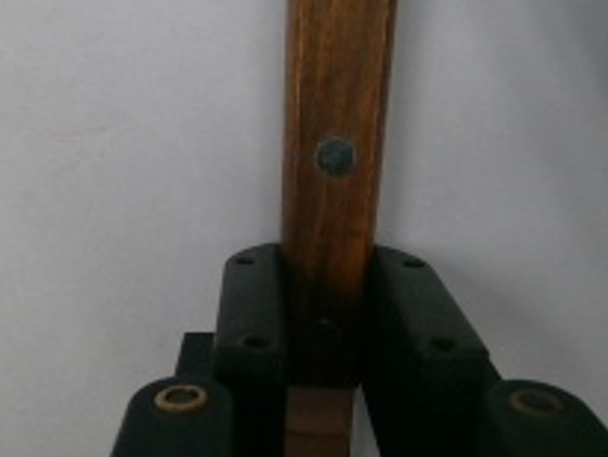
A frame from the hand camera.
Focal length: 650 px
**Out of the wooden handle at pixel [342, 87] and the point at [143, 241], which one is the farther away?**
point at [143, 241]

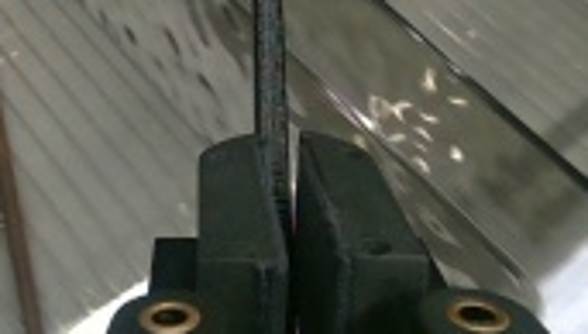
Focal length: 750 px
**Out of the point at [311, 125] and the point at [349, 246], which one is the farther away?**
point at [311, 125]

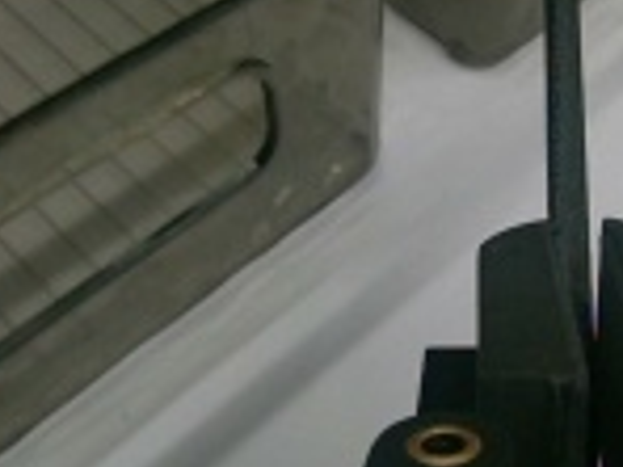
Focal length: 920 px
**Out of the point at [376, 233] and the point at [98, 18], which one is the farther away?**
point at [98, 18]

